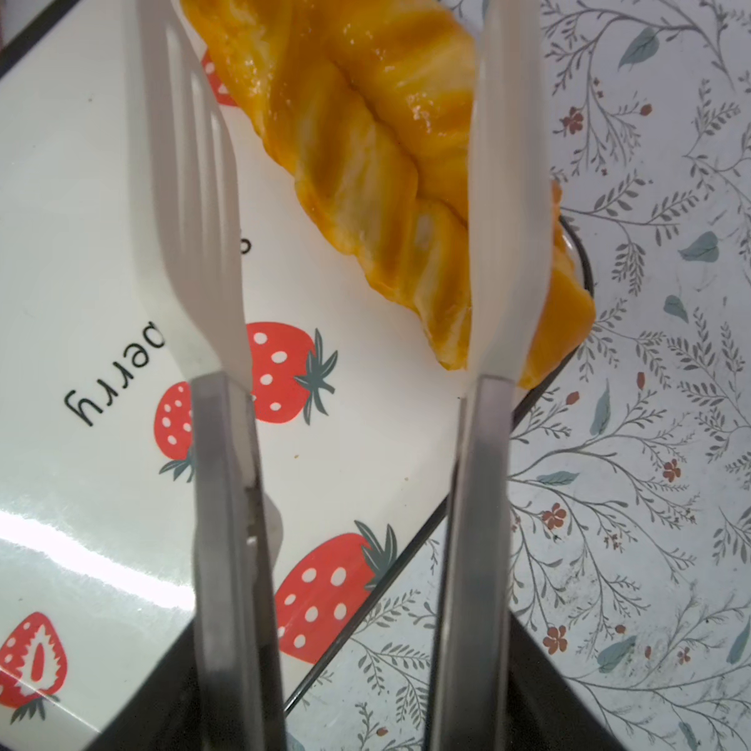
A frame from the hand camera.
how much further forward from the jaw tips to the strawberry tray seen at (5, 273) Approximately 11.0 cm
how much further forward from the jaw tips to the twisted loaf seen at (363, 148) Approximately 13.0 cm
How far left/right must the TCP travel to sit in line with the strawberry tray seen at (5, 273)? Left: 14.8 cm
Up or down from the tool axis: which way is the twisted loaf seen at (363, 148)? Up
